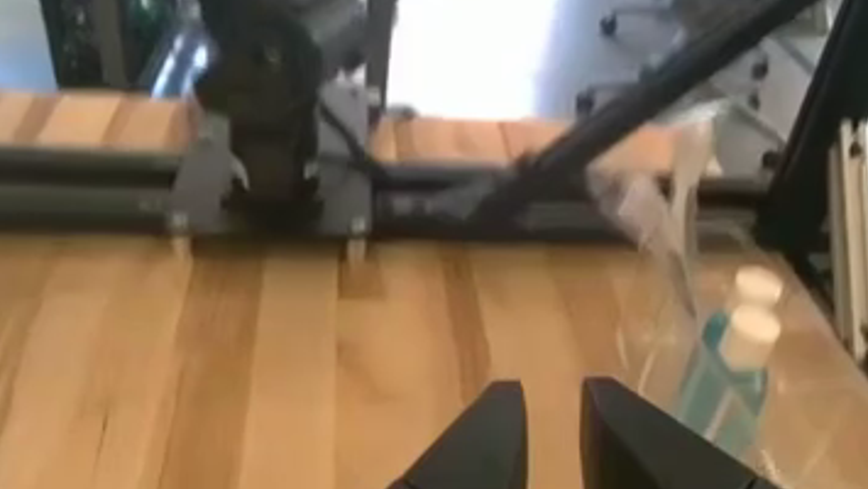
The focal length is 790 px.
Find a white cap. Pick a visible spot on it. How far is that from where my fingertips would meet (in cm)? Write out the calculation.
Where the fingertips would meet: pixel (560, 409), depth: about 11.0 cm
White cap: pixel (751, 336), depth: about 35.0 cm
Forward = object depth - fingertip depth = 35.0 - 11.0 = 24.0 cm
Right of the fingertips: about 10.7 cm
Down from the fingertips: about 1.0 cm
Straight-line distance = sqrt(forward^2 + right^2 + down^2) = sqrt(24.0^2 + 10.7^2 + 1.0^2) = 26.3 cm
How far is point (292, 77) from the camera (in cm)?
43.8
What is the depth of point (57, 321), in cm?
43.6
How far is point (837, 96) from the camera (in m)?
0.505
